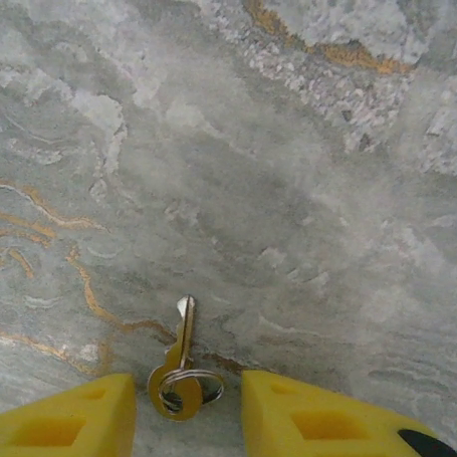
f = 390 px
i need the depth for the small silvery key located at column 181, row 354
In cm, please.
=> 9.3 centimeters.
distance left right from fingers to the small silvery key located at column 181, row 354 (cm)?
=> 0.2 centimeters left.
